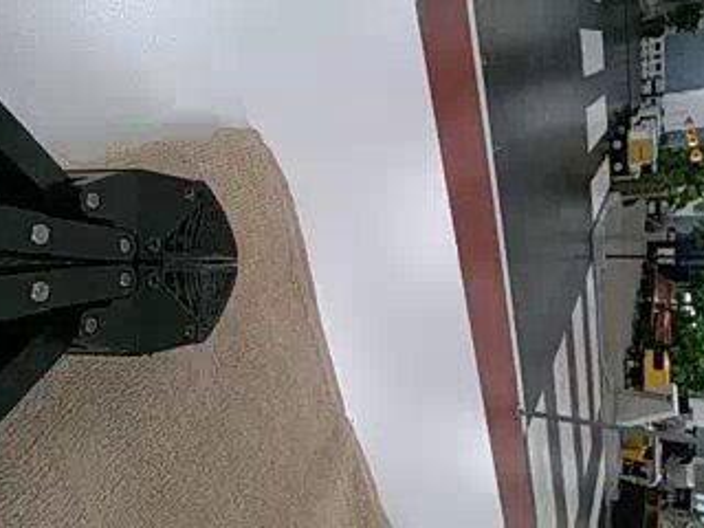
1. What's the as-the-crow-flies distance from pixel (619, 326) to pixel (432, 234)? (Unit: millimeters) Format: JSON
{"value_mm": 8623}
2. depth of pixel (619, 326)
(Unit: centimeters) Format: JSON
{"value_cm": 771.5}
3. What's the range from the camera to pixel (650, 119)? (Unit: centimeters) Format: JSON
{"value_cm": 791.3}
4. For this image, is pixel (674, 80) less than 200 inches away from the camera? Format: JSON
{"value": false}
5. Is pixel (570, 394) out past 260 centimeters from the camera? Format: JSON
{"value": true}
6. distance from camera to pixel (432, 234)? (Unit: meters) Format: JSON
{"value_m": 0.430}
